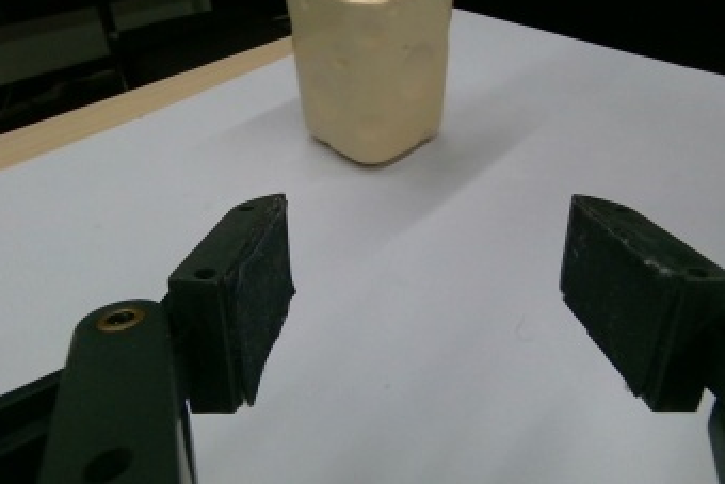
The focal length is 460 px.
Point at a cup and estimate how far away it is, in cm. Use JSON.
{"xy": [372, 58], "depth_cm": 25.8}
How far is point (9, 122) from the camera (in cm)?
156.8
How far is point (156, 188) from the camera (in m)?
0.30
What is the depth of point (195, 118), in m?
0.37
